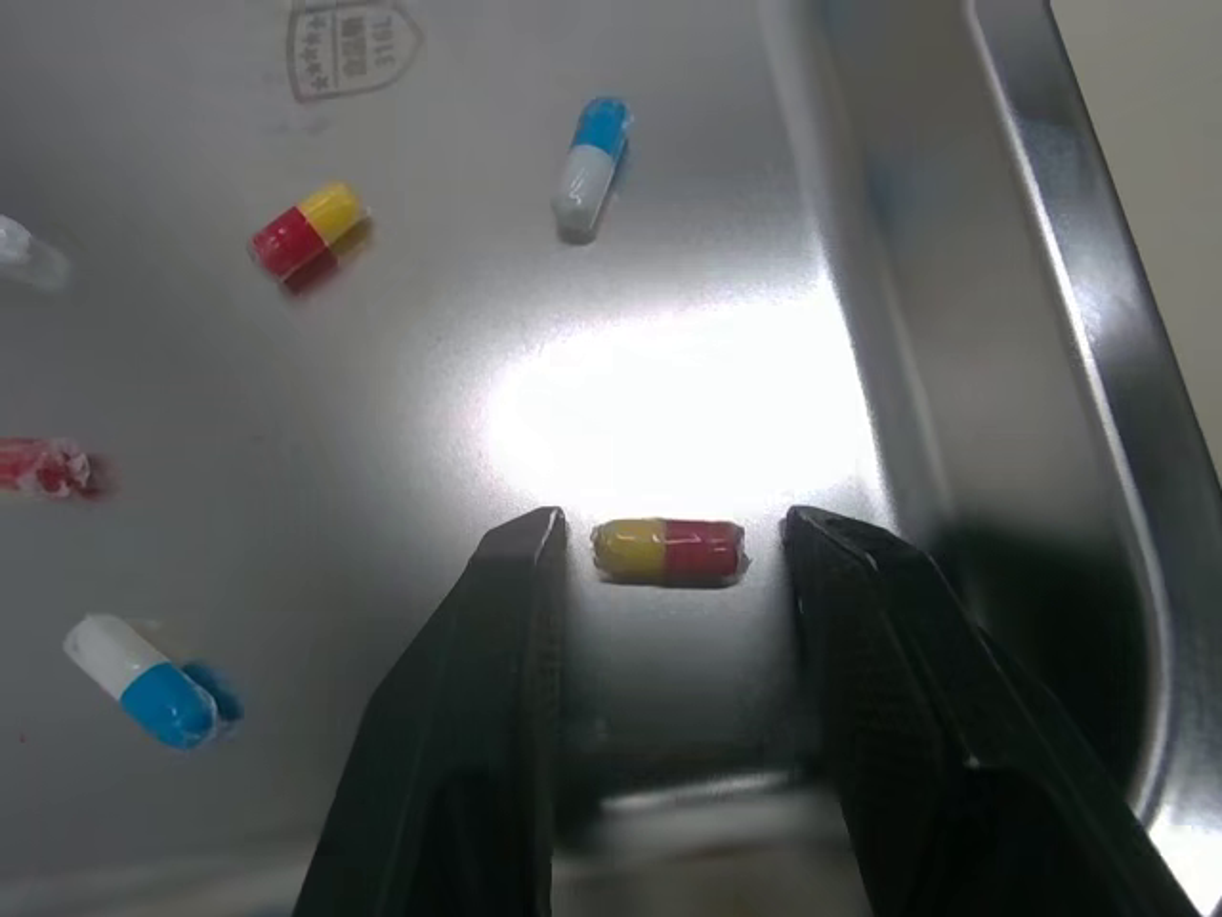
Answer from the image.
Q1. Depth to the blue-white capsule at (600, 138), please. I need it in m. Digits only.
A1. 0.115

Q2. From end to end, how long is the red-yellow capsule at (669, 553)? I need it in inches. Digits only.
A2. 0.8

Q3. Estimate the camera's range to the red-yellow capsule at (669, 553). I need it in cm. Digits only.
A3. 10.2

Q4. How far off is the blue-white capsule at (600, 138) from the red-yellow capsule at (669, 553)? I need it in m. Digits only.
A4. 0.064

